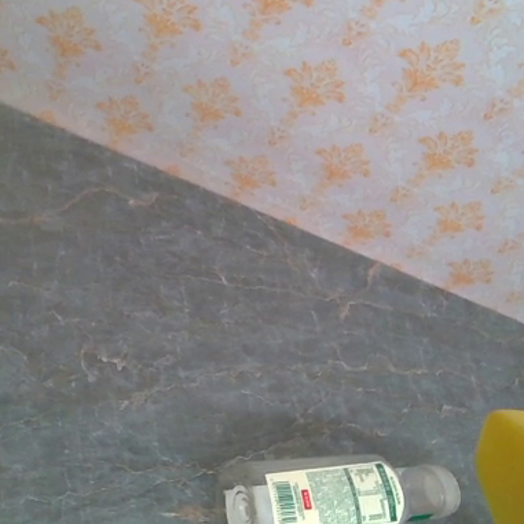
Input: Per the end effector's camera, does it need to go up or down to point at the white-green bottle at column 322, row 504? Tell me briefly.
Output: The gripper should go down.
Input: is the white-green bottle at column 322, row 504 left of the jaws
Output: No.
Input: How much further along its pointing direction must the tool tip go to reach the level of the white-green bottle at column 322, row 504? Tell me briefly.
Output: 7.2 inches.
